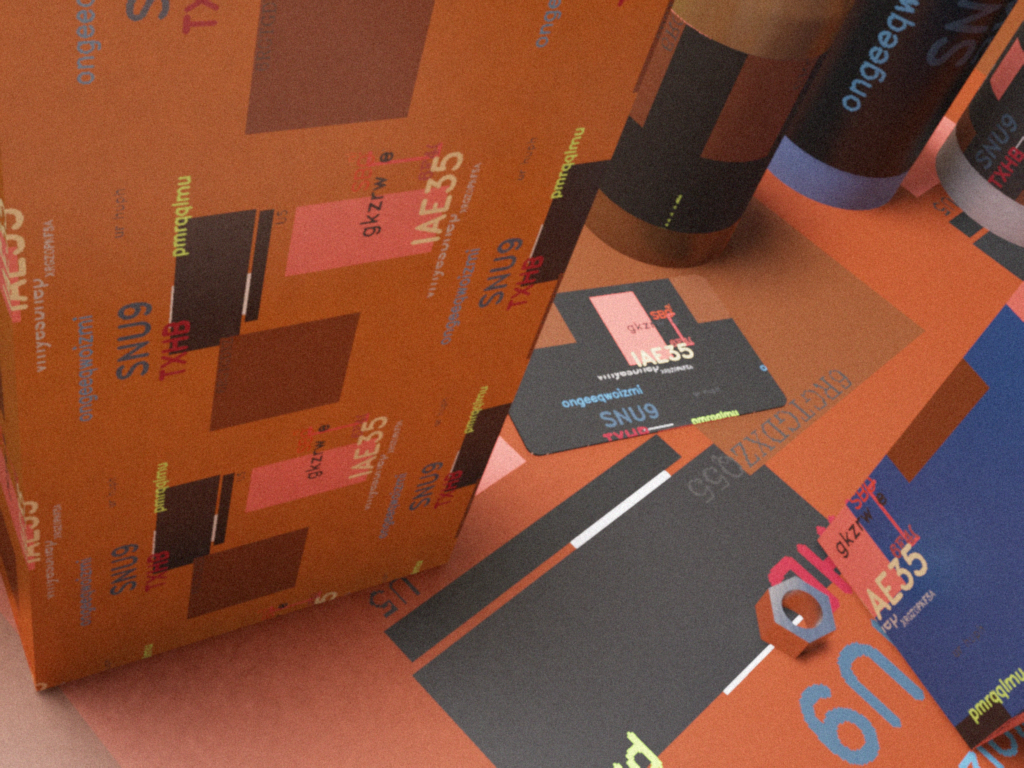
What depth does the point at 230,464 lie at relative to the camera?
0.210m

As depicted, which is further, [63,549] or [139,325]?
[63,549]

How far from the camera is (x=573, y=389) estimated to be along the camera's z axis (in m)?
0.330

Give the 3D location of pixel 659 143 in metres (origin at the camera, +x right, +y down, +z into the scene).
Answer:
(0.042, -0.069, 0.345)

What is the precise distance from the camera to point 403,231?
0.604 feet

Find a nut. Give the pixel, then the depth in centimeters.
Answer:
(803, 605), 29.8 centimeters

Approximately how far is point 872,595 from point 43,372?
21.4cm

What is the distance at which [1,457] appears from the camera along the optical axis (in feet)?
0.673

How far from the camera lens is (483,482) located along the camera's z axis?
30.2 centimetres

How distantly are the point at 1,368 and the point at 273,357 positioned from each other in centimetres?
4.0

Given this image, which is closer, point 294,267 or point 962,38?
point 294,267

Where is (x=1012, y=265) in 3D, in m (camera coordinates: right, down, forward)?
(0.178, -0.042, 0.427)

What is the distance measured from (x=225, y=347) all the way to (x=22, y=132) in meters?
0.053

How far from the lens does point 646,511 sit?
0.309 meters

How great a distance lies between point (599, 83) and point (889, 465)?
0.149m

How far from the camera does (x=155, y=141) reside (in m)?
0.149

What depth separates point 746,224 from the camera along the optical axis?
402 mm

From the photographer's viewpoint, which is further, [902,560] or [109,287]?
[902,560]
